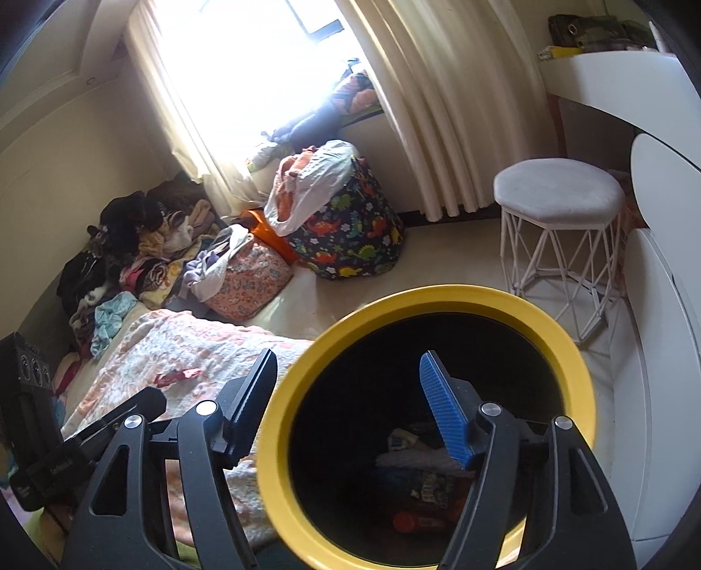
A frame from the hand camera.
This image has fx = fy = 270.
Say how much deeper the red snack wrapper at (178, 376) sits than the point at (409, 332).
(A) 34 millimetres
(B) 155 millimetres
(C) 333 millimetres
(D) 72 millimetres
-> D
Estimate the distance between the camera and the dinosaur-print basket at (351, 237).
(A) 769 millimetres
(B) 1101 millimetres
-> B
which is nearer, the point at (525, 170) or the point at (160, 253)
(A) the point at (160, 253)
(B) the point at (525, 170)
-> B
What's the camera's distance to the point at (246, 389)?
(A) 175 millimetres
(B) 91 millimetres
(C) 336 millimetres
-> B
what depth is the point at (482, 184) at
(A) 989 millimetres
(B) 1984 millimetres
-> A
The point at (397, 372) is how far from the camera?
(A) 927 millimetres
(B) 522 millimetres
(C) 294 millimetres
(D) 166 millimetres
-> C
